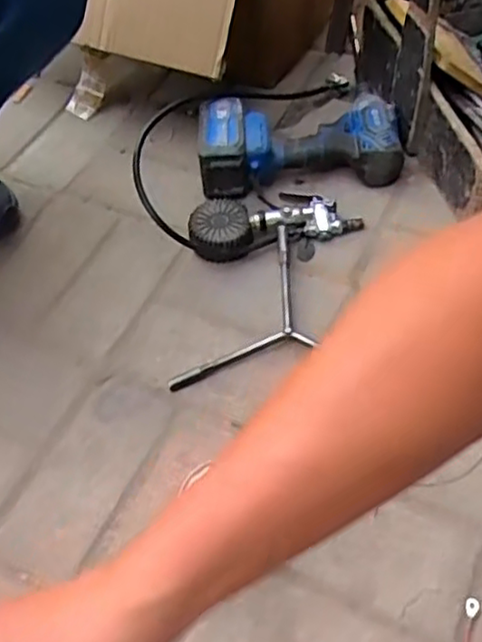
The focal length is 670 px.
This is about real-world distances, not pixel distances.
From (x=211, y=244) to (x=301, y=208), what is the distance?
0.115m

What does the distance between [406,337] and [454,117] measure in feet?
1.766

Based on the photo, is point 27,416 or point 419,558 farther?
point 27,416

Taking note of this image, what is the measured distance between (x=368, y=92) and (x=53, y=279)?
0.452 m

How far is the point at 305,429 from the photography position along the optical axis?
28.2 centimetres

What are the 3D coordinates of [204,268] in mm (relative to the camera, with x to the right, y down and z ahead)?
(-42, -61, 768)

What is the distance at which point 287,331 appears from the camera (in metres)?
0.690

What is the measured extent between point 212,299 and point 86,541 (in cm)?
27.9

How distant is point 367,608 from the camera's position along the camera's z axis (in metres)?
0.548

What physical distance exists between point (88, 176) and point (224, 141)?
0.720 ft

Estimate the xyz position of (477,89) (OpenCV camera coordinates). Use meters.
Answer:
(0.272, -0.267, 0.760)

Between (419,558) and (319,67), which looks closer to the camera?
(419,558)

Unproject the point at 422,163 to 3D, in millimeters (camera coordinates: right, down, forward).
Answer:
(225, -195, 822)

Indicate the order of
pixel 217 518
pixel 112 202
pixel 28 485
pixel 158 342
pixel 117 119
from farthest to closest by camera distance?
pixel 117 119
pixel 112 202
pixel 158 342
pixel 28 485
pixel 217 518

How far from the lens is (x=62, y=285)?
772 mm

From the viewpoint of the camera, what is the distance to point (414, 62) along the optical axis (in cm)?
75.0

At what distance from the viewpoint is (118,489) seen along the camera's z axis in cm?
63.0

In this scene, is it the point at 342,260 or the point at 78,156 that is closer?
the point at 342,260

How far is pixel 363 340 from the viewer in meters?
0.277

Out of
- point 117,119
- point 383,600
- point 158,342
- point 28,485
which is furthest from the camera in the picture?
point 117,119

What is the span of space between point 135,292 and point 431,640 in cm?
45.0

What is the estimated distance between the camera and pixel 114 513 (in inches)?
24.24

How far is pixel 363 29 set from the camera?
2.958ft
